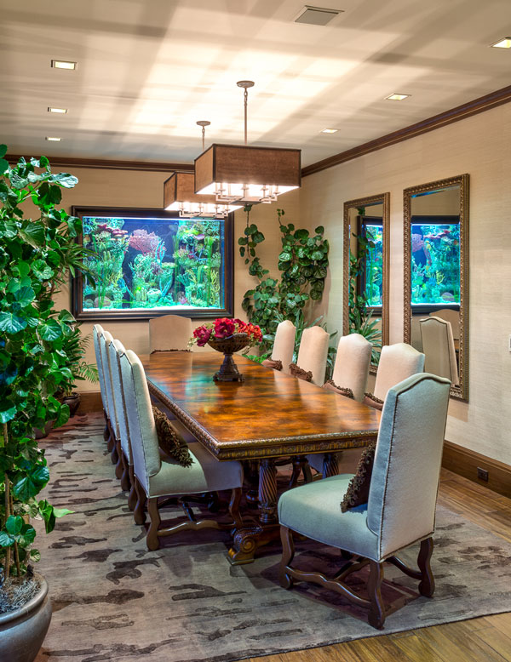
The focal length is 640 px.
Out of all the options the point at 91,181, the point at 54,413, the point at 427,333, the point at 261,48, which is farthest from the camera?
the point at 91,181

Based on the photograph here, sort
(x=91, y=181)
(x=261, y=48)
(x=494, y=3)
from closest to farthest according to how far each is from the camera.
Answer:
(x=494, y=3) → (x=261, y=48) → (x=91, y=181)

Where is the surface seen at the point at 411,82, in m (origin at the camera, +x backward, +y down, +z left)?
(-4.16, -1.62, -1.02)

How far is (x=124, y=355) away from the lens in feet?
11.1

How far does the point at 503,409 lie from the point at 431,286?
1.21m

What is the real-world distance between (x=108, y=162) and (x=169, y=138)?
54.5 inches

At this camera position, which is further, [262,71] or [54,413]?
[262,71]

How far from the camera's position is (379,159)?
5.98m

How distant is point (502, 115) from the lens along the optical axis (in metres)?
4.39

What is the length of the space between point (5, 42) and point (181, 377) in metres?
2.39

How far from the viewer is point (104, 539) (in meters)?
3.59

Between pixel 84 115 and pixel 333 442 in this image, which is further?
pixel 84 115

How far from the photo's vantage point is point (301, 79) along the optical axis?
161 inches

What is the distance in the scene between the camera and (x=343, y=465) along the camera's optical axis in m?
4.09

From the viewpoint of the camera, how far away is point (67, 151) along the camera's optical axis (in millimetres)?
6602

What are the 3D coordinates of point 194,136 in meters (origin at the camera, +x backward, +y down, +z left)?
(-5.85, -1.78, 0.56)

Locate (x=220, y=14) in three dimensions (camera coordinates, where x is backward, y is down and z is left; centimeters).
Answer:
(-305, -152, 17)

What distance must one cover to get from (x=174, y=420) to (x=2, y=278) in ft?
9.07

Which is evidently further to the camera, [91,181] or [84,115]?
[91,181]

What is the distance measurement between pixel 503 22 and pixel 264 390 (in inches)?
96.1

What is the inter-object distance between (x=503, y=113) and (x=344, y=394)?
222 centimetres

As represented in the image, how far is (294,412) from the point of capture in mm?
3426

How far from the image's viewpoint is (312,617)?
108 inches
